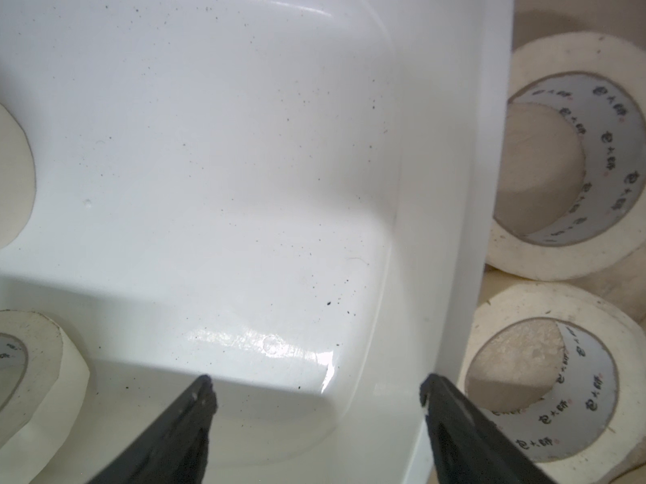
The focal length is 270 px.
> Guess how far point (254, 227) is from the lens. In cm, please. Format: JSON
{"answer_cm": 19}
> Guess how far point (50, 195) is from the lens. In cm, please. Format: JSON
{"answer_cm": 20}
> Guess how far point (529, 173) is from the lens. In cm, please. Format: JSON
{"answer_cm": 17}
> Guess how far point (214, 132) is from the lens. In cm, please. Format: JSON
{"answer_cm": 18}
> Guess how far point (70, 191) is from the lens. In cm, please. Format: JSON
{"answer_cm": 20}
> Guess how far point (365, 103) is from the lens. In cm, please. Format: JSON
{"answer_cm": 17}
